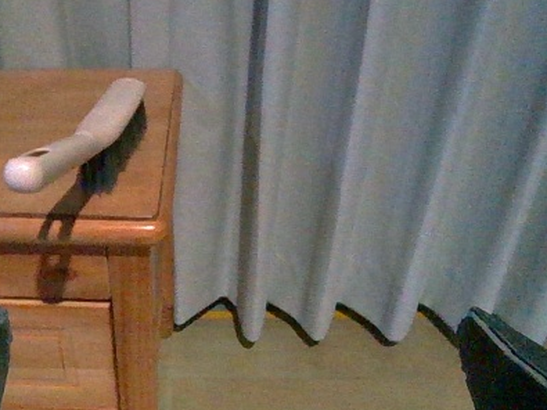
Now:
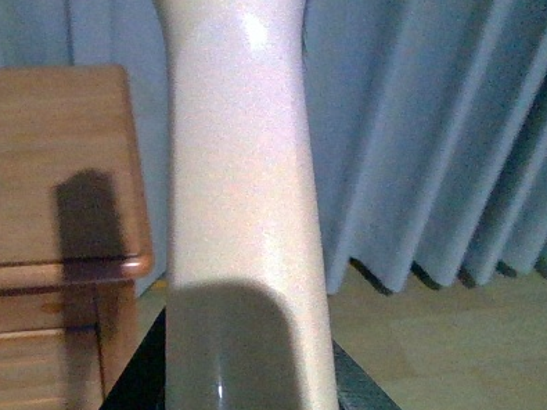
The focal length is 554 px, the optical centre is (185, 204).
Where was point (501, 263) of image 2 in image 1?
out of view
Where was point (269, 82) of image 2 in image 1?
moved
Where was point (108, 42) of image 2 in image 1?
[166, 47]
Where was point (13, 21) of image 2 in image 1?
[78, 24]
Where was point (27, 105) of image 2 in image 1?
[77, 96]
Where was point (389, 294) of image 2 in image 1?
hidden
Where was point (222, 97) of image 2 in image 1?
moved
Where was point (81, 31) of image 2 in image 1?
[140, 34]
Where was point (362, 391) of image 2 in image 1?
on the gripper
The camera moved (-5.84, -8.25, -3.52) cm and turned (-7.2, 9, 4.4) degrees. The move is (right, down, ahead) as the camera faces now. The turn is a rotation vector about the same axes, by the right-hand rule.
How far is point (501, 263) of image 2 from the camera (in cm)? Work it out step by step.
Match in image 1: out of view, so can't triangulate
Depth by eye ~ 118.3 cm
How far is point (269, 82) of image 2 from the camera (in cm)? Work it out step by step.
Match in image 1: it moved, so can't triangulate
Depth by eye ~ 8.4 cm
